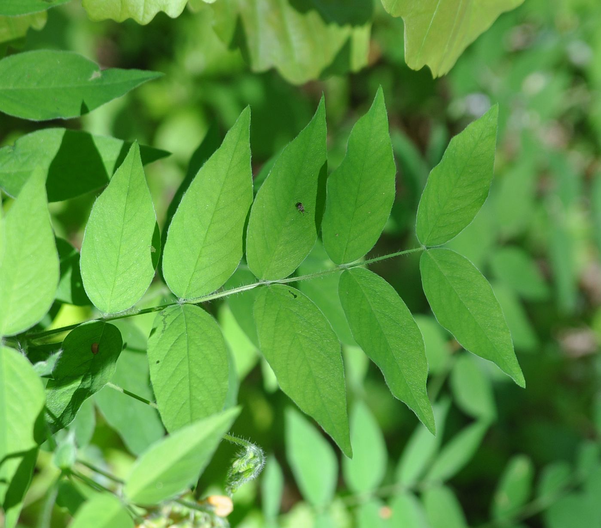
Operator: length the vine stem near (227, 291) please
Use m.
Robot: Around 0.087 metres, longest side.
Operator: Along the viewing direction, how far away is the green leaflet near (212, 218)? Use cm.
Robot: Its depth is about 17.1 centimetres.
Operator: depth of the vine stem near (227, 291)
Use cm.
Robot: I'd say 17.8 centimetres.
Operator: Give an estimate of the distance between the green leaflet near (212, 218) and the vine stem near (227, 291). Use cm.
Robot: Somewhere around 1.7 centimetres.
